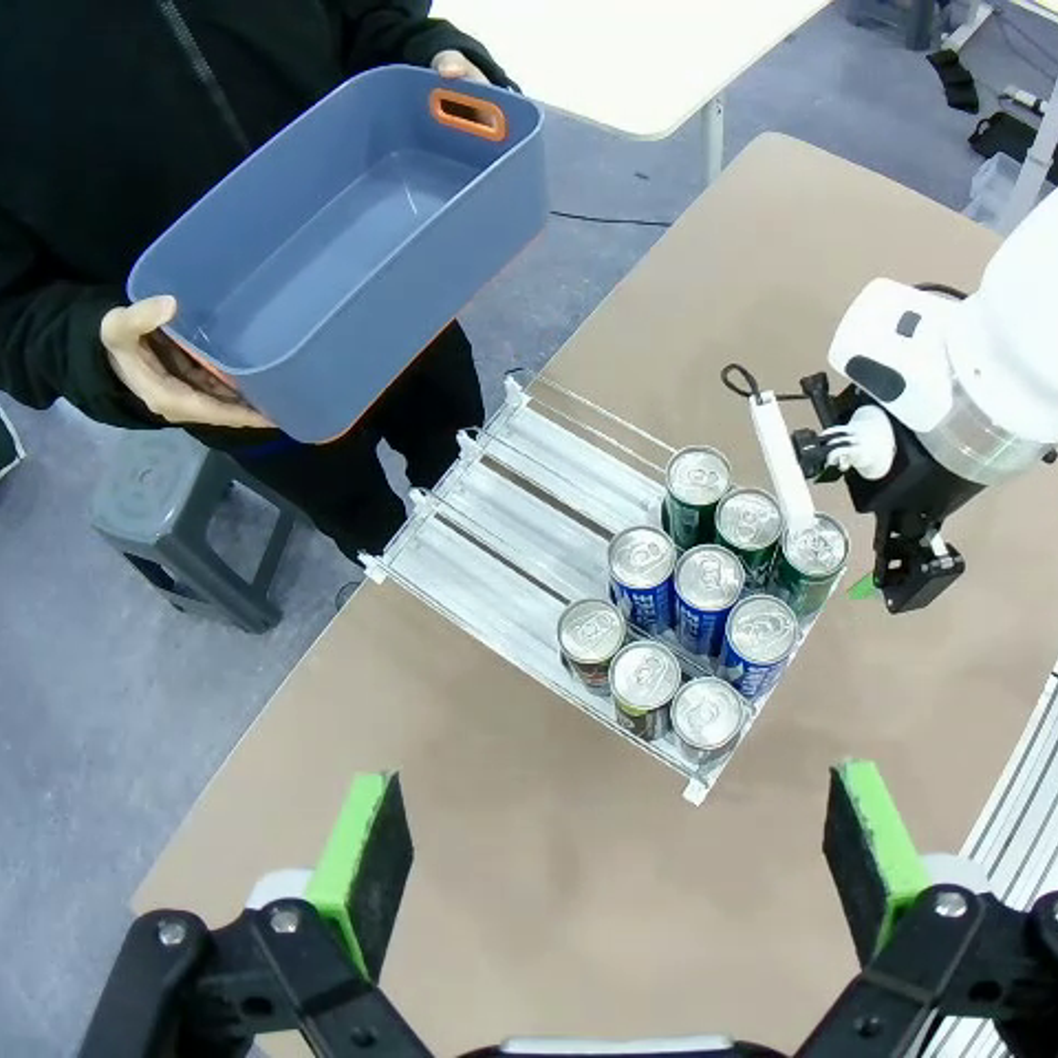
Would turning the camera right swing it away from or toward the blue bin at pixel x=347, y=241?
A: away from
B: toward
A
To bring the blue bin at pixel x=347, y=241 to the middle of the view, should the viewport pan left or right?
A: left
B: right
A
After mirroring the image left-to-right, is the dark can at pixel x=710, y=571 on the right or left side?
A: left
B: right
A
